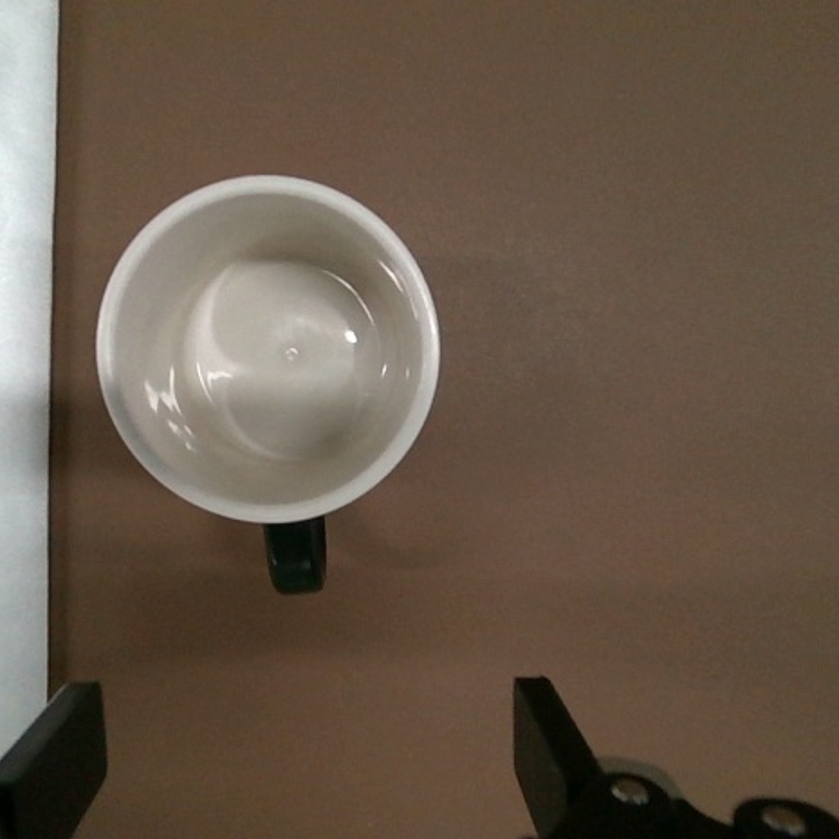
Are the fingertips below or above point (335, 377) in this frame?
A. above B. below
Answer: B
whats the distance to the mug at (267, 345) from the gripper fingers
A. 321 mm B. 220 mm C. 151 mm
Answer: C
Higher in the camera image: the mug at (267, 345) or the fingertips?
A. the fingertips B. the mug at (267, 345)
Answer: B
